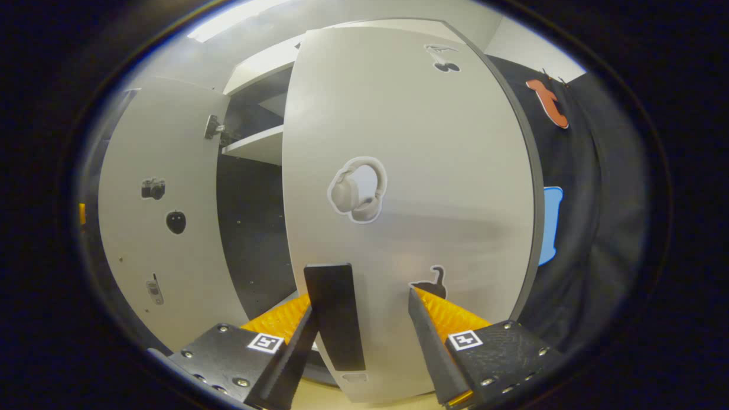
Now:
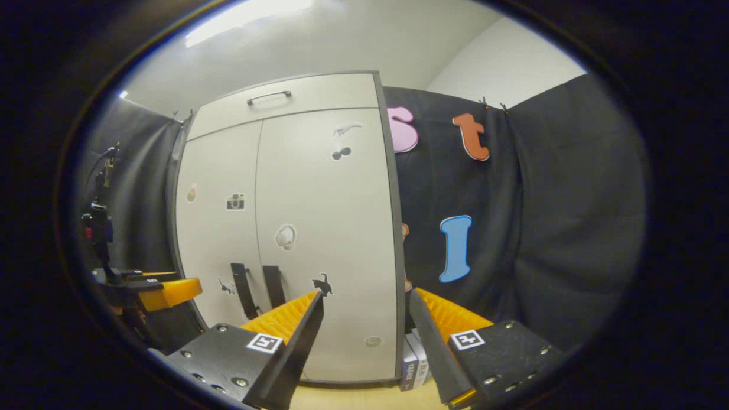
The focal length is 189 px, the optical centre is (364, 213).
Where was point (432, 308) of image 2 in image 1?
on the gripper
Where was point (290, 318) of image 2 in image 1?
on the gripper
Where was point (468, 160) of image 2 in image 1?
[552, 125]
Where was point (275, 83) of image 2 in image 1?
[328, 25]
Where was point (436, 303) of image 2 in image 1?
on the gripper
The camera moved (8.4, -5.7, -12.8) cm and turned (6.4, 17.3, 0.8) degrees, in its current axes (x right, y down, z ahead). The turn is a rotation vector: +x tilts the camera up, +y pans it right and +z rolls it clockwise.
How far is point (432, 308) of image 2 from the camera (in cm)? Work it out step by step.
Match in image 1: it moves with the camera, so can't triangulate
Estimated depth ≈ 10.9 cm
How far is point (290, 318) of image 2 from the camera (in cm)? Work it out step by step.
Match in image 1: it moves with the camera, so can't triangulate
Estimated depth ≈ 9.8 cm
